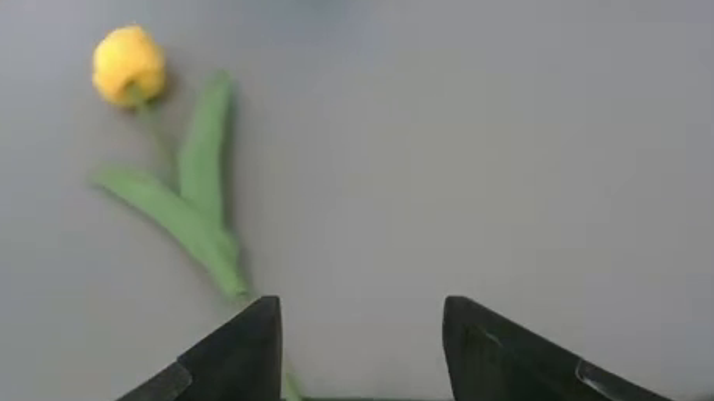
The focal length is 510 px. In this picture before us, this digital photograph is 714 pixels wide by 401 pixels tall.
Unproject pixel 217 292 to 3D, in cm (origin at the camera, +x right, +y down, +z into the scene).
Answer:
(-5.3, 3.5, 18.7)

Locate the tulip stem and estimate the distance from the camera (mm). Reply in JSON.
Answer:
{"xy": [221, 253], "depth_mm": 186}

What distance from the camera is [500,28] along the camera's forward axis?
0.797 ft

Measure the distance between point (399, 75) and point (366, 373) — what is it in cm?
13.4

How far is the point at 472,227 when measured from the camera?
0.626 ft

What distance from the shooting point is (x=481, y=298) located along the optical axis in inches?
6.92

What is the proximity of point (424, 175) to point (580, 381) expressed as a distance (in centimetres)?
14.0

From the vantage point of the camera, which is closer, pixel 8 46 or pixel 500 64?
pixel 500 64

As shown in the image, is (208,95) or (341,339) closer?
(341,339)

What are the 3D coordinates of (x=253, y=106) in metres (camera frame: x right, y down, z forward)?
(-0.048, -0.043, 0.236)

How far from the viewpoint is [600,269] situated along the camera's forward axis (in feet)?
0.581

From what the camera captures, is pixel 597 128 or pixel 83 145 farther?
pixel 83 145

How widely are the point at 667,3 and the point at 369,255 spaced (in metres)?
0.177

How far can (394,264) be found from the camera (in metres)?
0.186

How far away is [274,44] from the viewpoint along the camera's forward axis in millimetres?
257

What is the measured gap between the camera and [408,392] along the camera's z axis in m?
0.161

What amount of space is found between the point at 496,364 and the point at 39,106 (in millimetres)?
267

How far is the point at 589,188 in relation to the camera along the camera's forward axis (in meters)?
0.194

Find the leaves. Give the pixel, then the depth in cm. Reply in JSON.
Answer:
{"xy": [186, 197], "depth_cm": 20.0}
